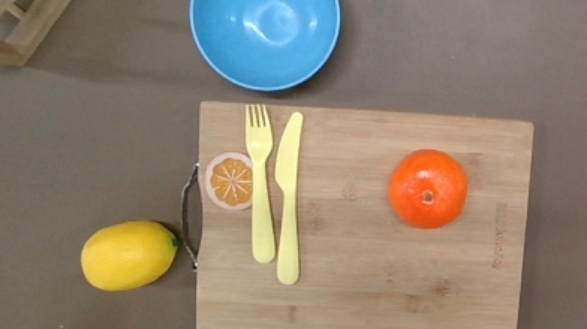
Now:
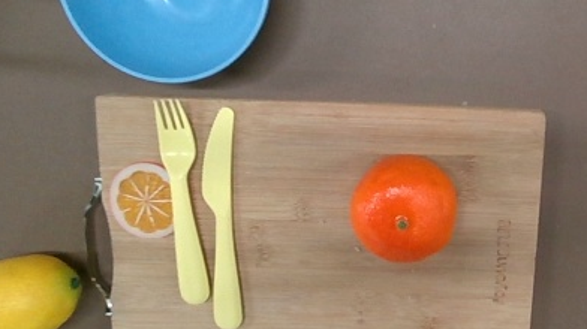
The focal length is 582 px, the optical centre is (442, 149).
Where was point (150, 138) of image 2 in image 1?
[239, 133]
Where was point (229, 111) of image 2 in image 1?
[299, 115]
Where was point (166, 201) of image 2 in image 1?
[248, 181]
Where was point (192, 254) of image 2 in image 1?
[264, 224]
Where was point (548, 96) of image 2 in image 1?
[536, 111]
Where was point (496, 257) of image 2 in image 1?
[495, 233]
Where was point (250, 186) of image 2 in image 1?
[312, 172]
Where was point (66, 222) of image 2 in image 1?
[168, 198]
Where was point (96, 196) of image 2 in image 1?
[194, 177]
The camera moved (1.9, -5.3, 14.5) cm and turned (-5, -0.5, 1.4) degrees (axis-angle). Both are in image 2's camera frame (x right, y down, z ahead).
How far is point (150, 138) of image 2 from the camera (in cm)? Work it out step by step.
Same point in image 1: (239, 133)
Lens distortion: small
With the camera's turn undone = (239, 133) rotated by (5, 0.5, -1.4) degrees = (243, 87)
Parallax in x = 243 - 150 = 93 px
Pixels from centre = 243 - 442 = -199 px
Depth = (focal length * move right - pixels from centre * move ahead) / parallax = (582 * 1.9 - (-199) * 14.5) / 93 = (1105.8 - (-2885.5)) / 93 = 3991.3 / 93 = 42.9 cm
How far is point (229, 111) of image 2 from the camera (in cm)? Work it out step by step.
Same point in image 1: (299, 115)
Lens distortion: small
With the camera's turn undone = (299, 115) rotated by (5, 0.5, -1.4) degrees = (302, 67)
Parallax in x = 302 - 229 = 73 px
Pixels from centre = 302 - 442 = -140 px
Depth = (focal length * move right - pixels from centre * move ahead) / parallax = (582 * 1.9 - (-140) * 14.5) / 73 = (1105.8 - (-2030)) / 73 = 3135.8 / 73 = 43.0 cm
